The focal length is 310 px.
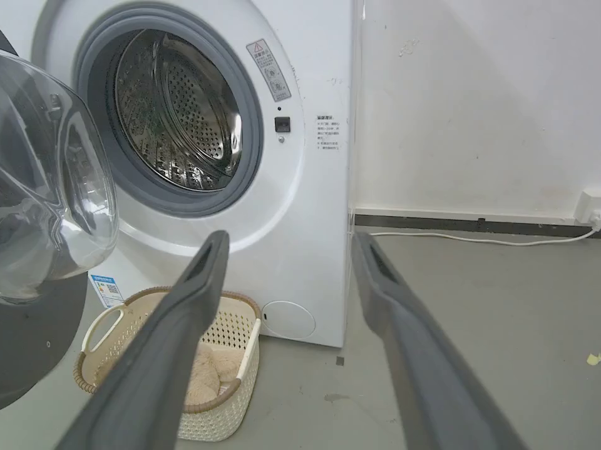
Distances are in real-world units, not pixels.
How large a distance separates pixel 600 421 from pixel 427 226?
63.5 cm

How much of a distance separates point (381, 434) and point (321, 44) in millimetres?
615

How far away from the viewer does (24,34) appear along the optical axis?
435mm

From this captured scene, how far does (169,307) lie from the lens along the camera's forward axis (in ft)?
0.25

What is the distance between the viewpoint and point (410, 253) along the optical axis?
0.98m

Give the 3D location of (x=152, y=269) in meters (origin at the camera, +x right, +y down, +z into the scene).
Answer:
(-0.321, 0.097, 0.642)

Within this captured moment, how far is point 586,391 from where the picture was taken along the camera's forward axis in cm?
57.9

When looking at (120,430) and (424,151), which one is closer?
(120,430)

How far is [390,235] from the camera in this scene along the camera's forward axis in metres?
1.07

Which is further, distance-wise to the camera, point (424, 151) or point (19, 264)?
point (424, 151)

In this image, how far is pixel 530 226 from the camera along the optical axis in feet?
3.25

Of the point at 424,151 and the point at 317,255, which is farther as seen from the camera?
the point at 424,151

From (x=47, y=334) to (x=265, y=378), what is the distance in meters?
0.41

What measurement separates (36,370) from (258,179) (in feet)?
1.23

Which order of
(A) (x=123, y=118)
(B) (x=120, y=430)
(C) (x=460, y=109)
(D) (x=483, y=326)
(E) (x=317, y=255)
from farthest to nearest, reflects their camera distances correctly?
(C) (x=460, y=109) → (D) (x=483, y=326) → (A) (x=123, y=118) → (E) (x=317, y=255) → (B) (x=120, y=430)

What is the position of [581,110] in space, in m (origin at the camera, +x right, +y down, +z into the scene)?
(0.738, -0.300, 0.816)

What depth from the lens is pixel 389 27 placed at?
31.26 inches

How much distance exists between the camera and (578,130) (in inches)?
33.14

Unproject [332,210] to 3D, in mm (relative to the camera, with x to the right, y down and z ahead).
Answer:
(47, -22, 478)

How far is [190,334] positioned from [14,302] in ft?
1.12

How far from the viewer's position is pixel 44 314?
13.05 inches

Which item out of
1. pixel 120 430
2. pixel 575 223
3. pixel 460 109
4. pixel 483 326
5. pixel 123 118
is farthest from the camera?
pixel 575 223

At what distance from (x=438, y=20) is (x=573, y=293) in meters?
0.77
